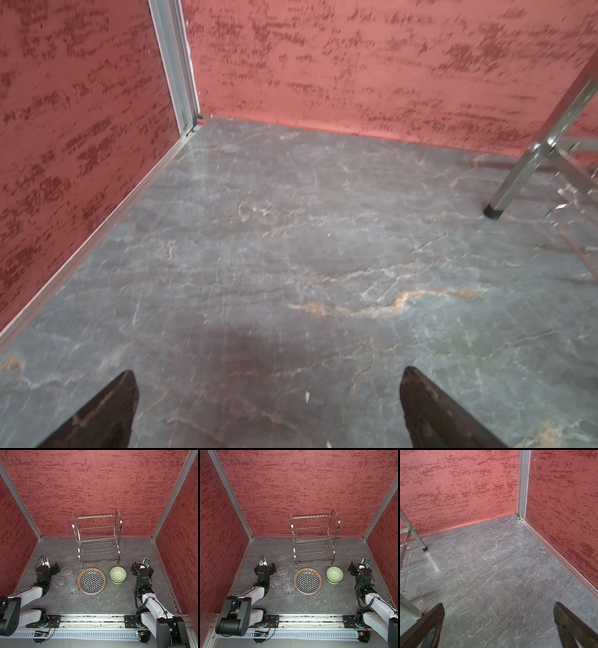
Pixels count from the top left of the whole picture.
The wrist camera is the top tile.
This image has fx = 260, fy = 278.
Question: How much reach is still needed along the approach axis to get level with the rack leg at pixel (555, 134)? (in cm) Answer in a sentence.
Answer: Along the tool axis, the rack leg at pixel (555, 134) sits beyond the tool tip by 18.5 centimetres.

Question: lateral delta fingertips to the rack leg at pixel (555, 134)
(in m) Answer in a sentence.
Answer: Compared with the fingertips, the rack leg at pixel (555, 134) sits off to the side by 0.262 metres to the right.

